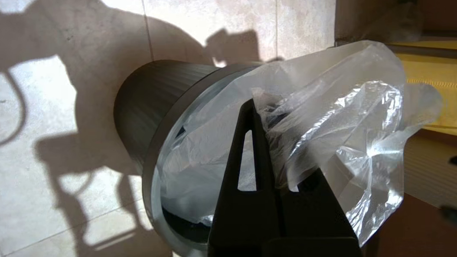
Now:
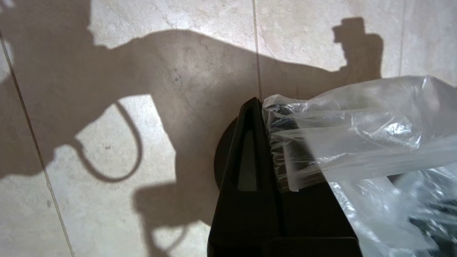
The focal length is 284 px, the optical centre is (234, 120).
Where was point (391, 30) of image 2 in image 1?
[266, 2]
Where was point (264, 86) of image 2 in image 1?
[155, 47]
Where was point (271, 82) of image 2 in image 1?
[161, 43]
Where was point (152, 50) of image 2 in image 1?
[40, 10]
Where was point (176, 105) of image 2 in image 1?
[70, 63]
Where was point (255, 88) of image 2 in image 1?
[146, 48]
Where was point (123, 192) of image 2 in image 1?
[24, 142]
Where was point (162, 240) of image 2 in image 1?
[69, 186]
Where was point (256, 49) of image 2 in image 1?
[143, 13]
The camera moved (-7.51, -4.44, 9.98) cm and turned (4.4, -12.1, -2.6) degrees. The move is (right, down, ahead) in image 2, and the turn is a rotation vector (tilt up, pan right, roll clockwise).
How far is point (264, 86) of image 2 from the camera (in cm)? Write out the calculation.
Same point in image 1: (155, 47)
Lens distortion: small
Without the rotation = (155, 47) rotated by (-4.4, 12.1, 2.6) degrees = (220, 70)
Shift in x = 220 - 264 = -44 px
Pixels from centre = 220 - 234 = -14 px
Depth = (focal length × move right - pixels from centre × move ahead) / shift = (284 × (-7.51) - (-14) × 9.98) / (-44) = (-2132.84 - (-139.72)) / (-44) = -1993.12 / (-44) = 45.3 cm
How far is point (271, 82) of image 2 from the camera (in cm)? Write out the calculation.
Same point in image 1: (161, 43)
Lens distortion: small
Without the rotation = (161, 43) rotated by (-4.4, 12.1, 2.6) degrees = (226, 66)
Shift in x = 226 - 271 = -45 px
Pixels from centre = 226 - 234 = -8 px
Depth = (focal length × move right - pixels from centre × move ahead) / shift = (284 × (-7.51) - (-8) × 9.98) / (-45) = (-2132.84 - (-79.84)) / (-45) = -2053 / (-45) = 45.6 cm
